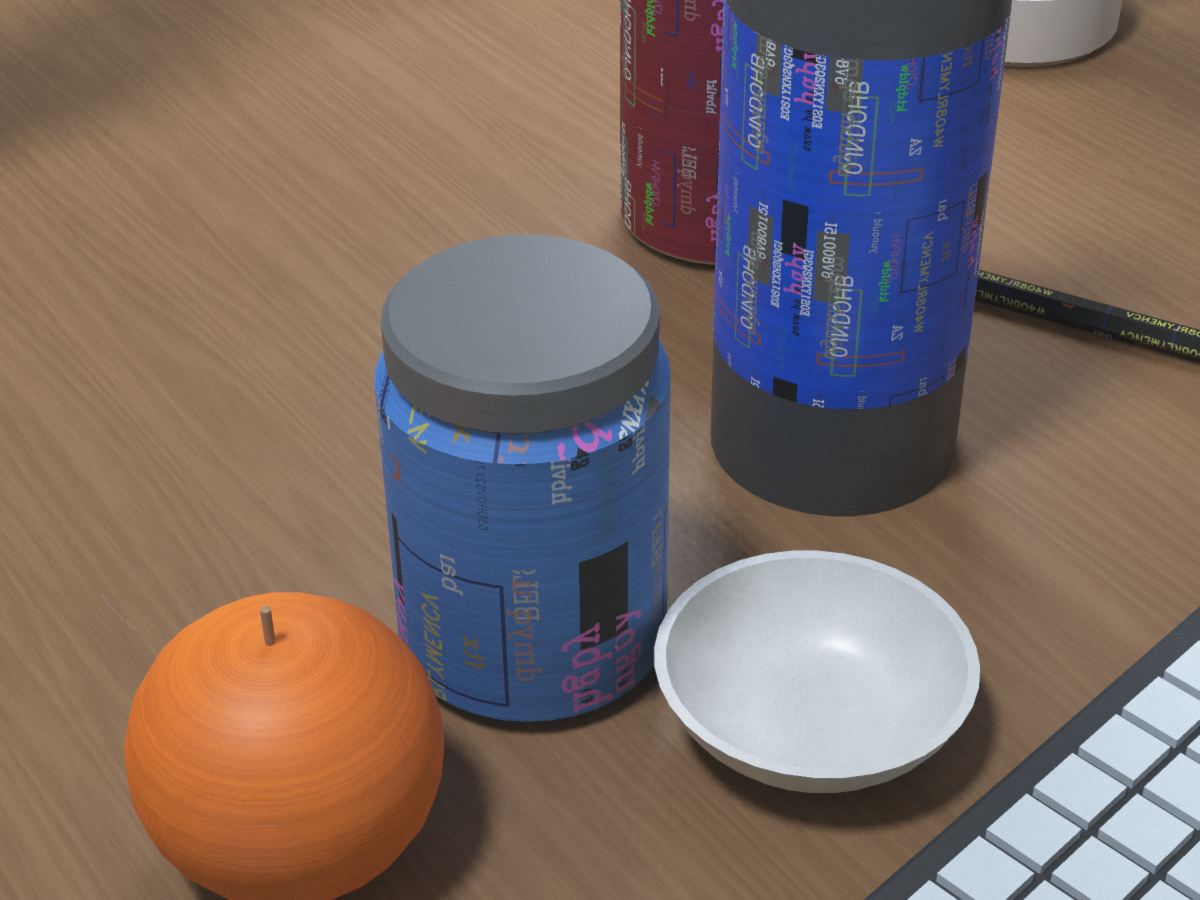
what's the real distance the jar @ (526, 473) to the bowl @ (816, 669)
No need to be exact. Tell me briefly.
Approximately 12 centimeters.
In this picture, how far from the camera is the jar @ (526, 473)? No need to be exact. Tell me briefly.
48 centimeters, roughly.
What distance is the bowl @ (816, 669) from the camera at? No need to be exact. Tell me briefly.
55 centimeters or so.
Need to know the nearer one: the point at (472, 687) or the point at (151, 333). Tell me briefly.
It's the point at (472, 687).
